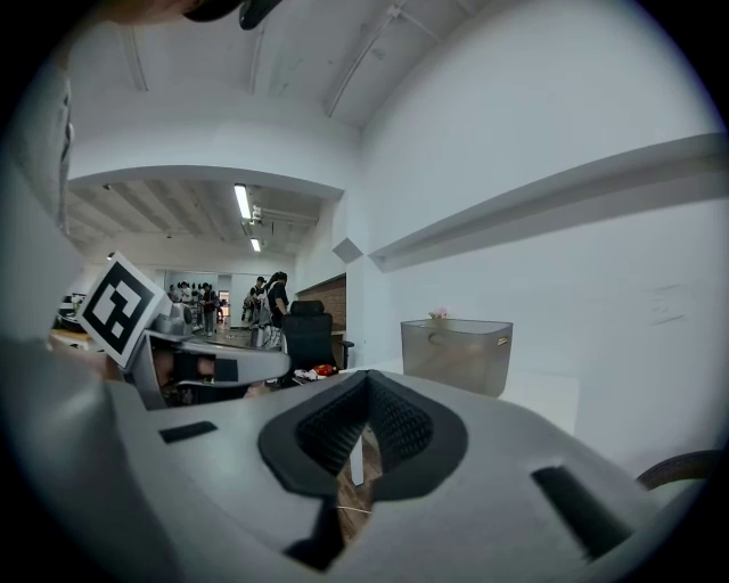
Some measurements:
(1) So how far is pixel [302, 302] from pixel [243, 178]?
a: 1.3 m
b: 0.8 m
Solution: a
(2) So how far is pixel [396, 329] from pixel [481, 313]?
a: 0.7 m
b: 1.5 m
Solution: a
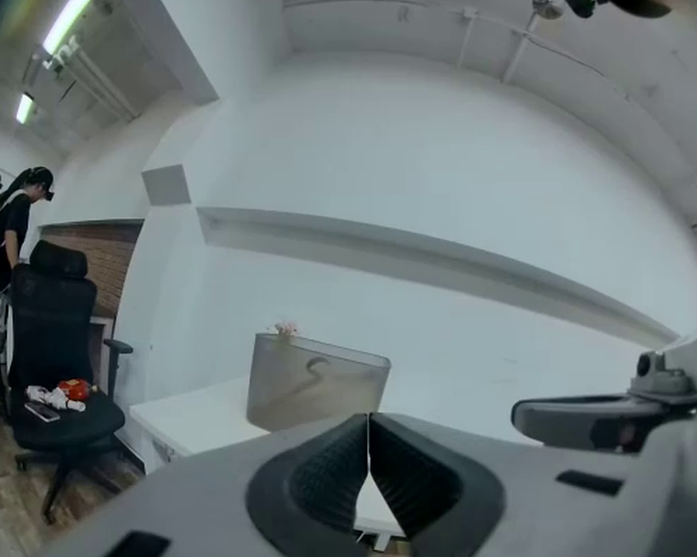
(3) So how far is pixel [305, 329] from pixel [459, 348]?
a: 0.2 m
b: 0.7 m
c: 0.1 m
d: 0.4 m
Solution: b
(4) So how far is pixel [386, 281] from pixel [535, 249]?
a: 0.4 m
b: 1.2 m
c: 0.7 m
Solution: c
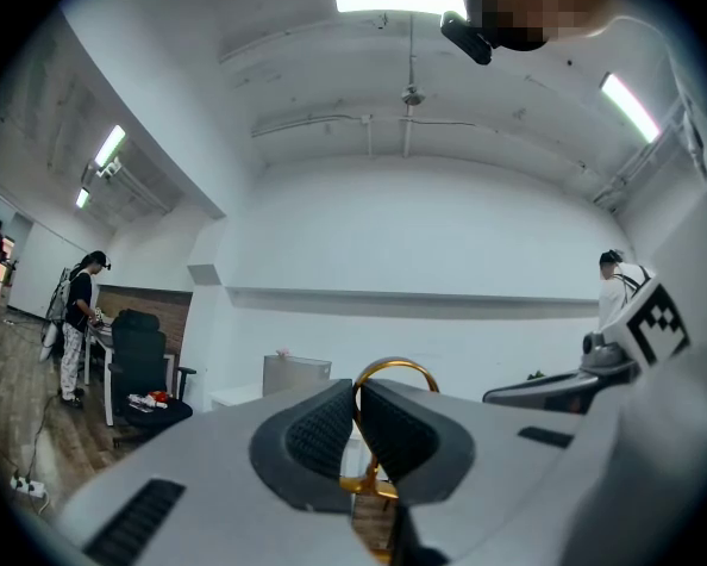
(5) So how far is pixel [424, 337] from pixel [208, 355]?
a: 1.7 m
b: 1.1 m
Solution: a
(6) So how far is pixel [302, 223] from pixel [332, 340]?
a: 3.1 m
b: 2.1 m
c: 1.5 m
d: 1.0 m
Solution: d
